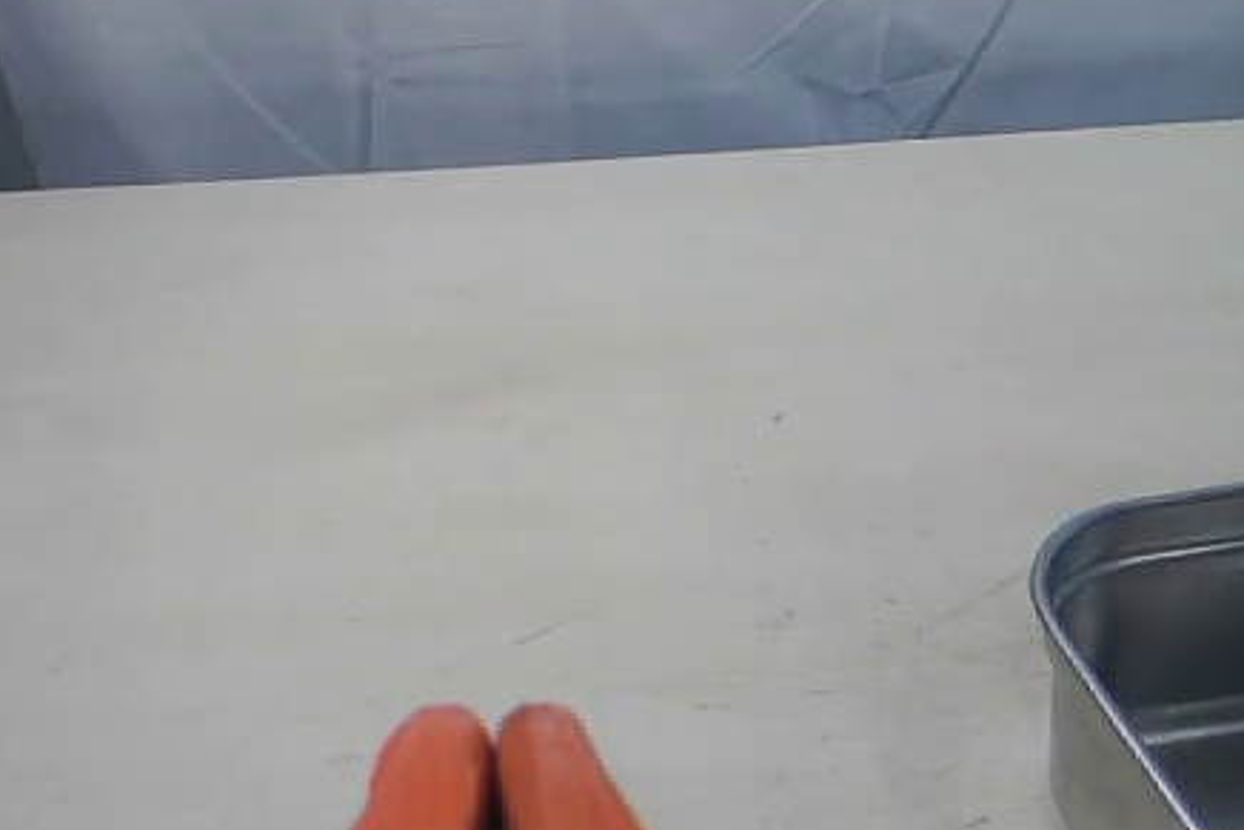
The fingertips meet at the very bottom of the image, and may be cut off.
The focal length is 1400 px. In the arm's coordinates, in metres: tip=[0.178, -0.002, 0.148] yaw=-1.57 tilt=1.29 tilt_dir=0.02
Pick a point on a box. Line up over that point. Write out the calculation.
Box: pixel (1082, 680)
Going straight down, the gripper lands: below the image
Error right in the image ~ 0.112 m
Error up in the image ~ 0.119 m
Image right, in the arm's axes = (cos(yaw), sin(yaw)) = (cos(-1.57), sin(-1.57)) = (0.001, -1.000)
Image up, in the arm's axes = (-sin(yaw), cos(yaw)) = (1.000, 0.001)
Move = error right * image right + error up * image up = 0.112 * (0.001, -1.000) + 0.119 * (1.000, 0.001) = (0.119, -0.112) m
Goal = tip + move = (0.178, -0.002) + (0.119, -0.112) = (0.297, -0.114) m
Distance to move = sqrt(0.119**2 + (-0.112)**2) = 0.163 m
Already lined up (within 0.02 m)? 0.163 >= 0.02, so no
